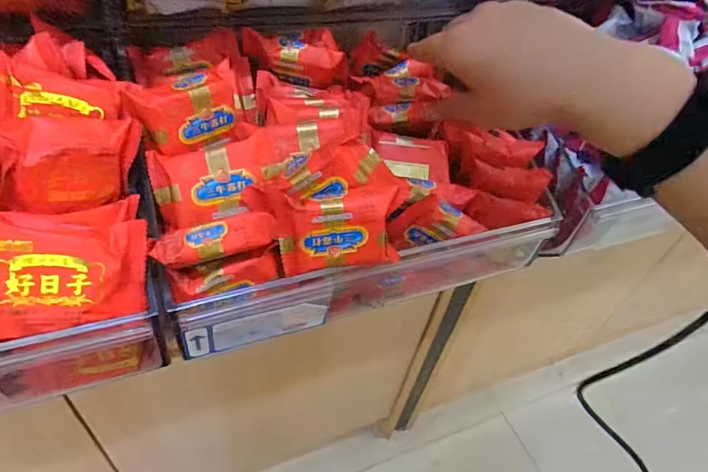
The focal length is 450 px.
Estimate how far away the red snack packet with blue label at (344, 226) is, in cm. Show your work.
Endpoints: (277, 221), (393, 207)
Physical size ~ 7.3 cm
Size in pixels = sqrt((393 - 277)**2 + (221 - 207)**2) = 117 px
Depth = focal length * physical size / size in pixels = 450 * 7.3 / 117 = 28.1 cm
